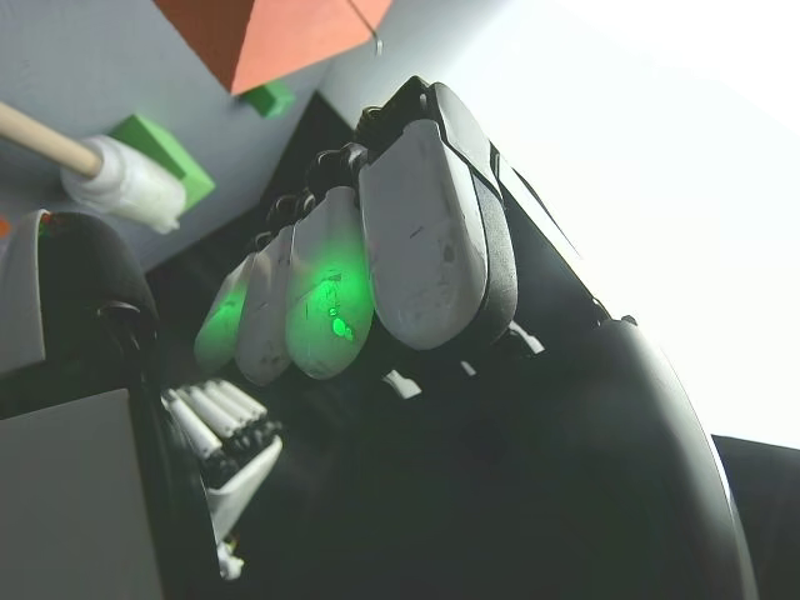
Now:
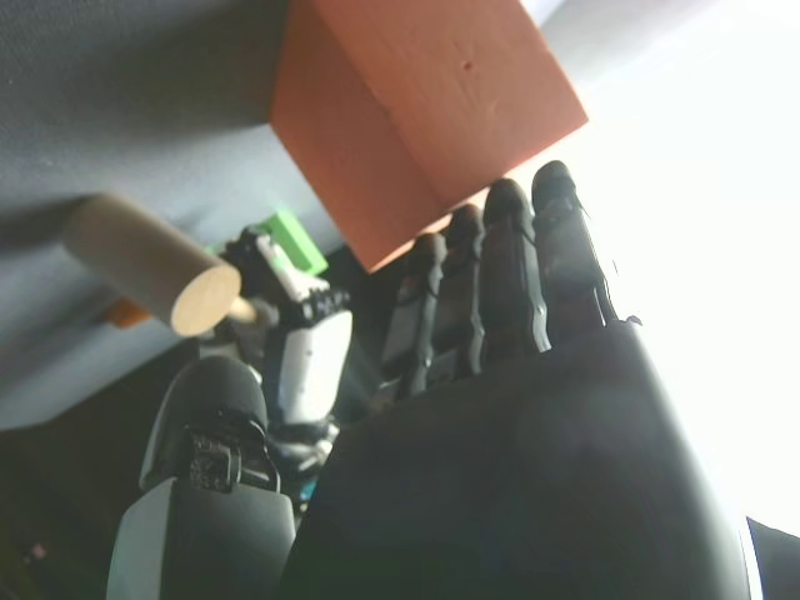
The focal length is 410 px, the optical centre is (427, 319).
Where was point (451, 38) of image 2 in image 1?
out of view
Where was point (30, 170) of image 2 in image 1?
out of view
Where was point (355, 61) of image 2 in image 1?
out of view
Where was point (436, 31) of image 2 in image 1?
out of view
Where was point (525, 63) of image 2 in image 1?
out of view
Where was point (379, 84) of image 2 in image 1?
out of view
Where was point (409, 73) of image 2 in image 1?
out of view
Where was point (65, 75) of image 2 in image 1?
out of view
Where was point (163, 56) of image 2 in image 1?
out of view
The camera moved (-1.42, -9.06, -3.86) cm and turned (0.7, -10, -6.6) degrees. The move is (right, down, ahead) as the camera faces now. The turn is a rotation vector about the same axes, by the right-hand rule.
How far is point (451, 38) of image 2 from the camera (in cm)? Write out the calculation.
In image 1: out of view, so can't triangulate
Estimated depth ≈ 17.4 cm
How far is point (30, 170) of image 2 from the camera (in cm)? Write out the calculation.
In image 1: out of view, so can't triangulate
Estimated depth ≈ 15.8 cm
